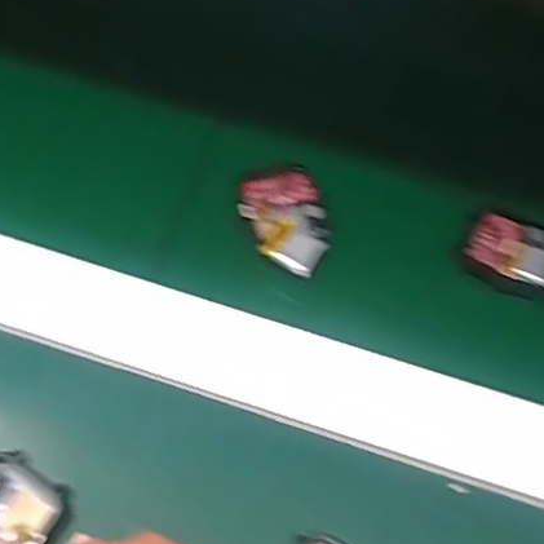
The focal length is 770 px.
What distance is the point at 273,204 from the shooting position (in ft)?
1.17

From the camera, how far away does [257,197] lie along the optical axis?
0.36m

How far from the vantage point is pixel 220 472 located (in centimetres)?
55.6

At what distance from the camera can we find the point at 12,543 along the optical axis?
27.3cm

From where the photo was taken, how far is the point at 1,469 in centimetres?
28.6
